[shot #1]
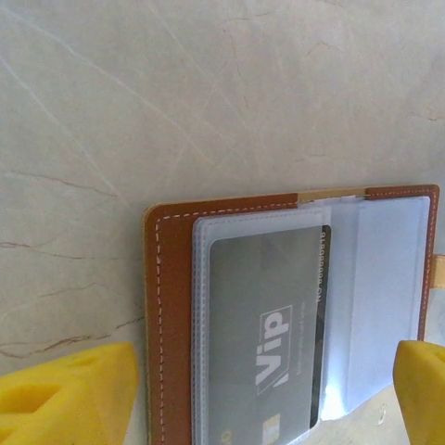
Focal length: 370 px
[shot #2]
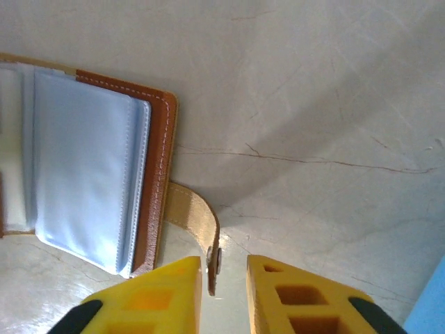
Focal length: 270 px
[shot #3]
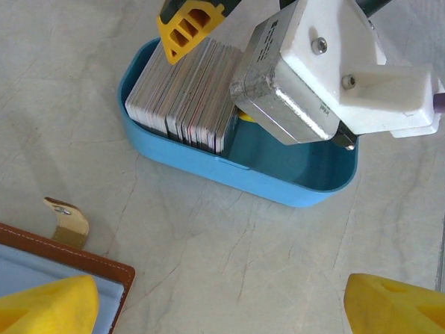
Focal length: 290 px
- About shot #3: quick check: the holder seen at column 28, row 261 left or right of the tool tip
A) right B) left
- B
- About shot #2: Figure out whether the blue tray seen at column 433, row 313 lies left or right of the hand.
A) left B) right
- B
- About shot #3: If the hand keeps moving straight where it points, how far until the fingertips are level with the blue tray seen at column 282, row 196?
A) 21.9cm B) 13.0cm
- B
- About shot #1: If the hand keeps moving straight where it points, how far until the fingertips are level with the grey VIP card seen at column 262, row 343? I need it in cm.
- 2.5cm.
